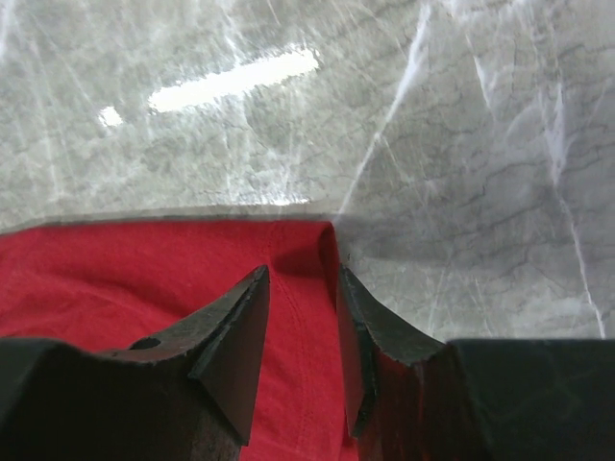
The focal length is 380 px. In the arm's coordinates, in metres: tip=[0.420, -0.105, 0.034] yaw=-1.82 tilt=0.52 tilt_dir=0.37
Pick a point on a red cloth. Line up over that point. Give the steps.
Red cloth: pixel (94, 287)
Where the gripper would land: (314, 256)
Gap right in the image ≈ -0.135 m
Gap up in the image ≈ -0.046 m
Image right, in the arm's axes = (cos(yaw), sin(yaw)) = (cos(-1.82), sin(-1.82)) = (-0.247, -0.969)
Image up, in the arm's axes = (-sin(yaw), cos(yaw)) = (0.969, -0.247)
Move = gap right · image right + gap up · image up = -0.135 · (-0.247, -0.969) + (-0.046) · (0.969, -0.247) = (-0.011, 0.142) m
Goal = tip + move = (0.420, -0.105) + (-0.011, 0.142) = (0.409, 0.037) m
Length of the move = √((-0.011)² + 0.142²) = 0.142 m
Lined up before moving (within 0.02 m)? 0.142 ≥ 0.02, so no
